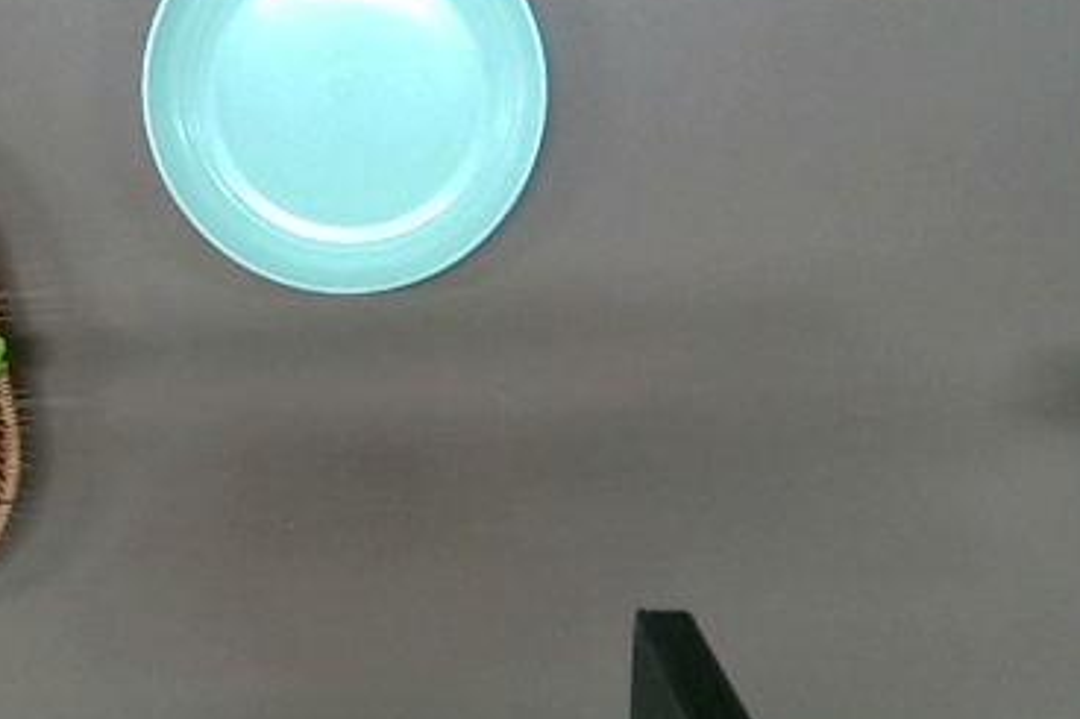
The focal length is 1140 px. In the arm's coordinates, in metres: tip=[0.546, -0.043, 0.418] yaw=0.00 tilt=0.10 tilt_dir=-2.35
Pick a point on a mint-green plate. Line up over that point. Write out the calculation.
Mint-green plate: at (341, 60)
Spot straight below the gripper: (408, 198)
Offset right in the image ≈ -0.032 m
Offset up in the image ≈ 0.069 m
Image right, in the arm's axes = (cos(yaw), sin(yaw)) = (cos(0.00), sin(0.00)) = (1.000, 0.000)
Image up, in the arm's axes = (-sin(yaw), cos(yaw)) = (0.000, 1.000)
Move = offset right · image right + offset up · image up = -0.032 · (1.000, 0.000) + 0.069 · (0.000, 1.000) = (-0.032, 0.069) m
Target = tip + move = (0.546, -0.043) + (-0.032, 0.069) = (0.514, 0.026) m
Length of the move = √((-0.032)² + 0.069²) = 0.076 m
Lined up already (within 0.02 m)? 0.076 ≥ 0.02, so no
